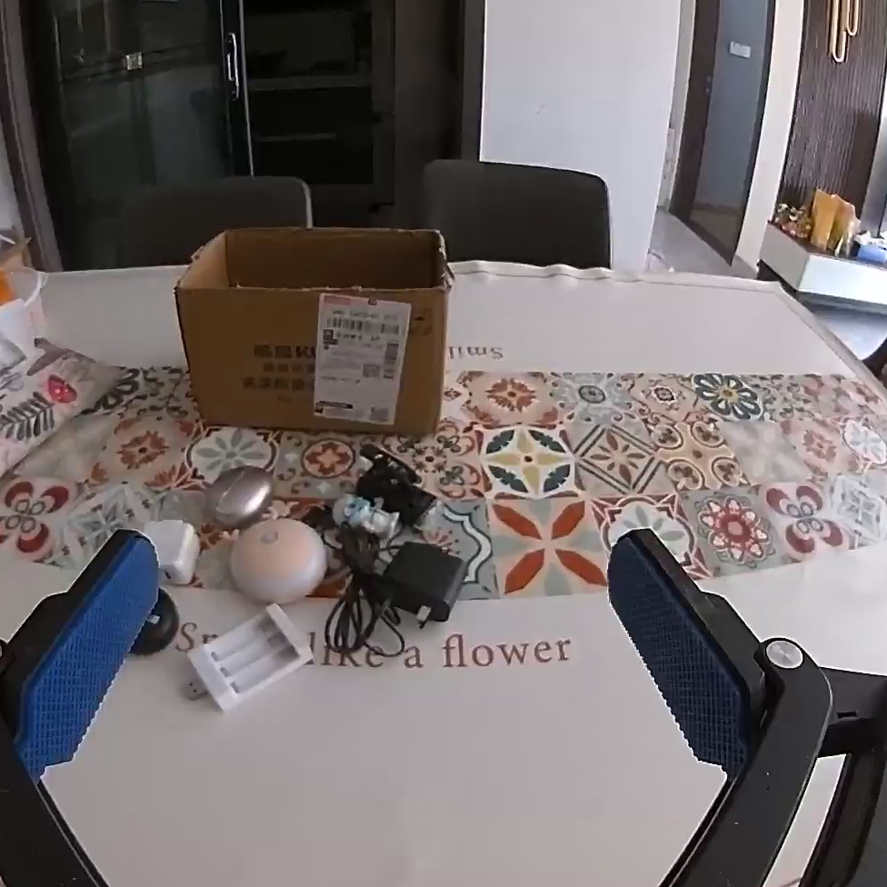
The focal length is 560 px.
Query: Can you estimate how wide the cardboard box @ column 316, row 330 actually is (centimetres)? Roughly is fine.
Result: 23
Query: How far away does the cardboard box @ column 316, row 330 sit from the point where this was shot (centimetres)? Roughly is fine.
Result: 47
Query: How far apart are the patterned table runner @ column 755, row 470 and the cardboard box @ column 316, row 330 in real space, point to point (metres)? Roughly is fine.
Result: 0.46
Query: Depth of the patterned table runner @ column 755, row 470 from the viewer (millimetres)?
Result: 478
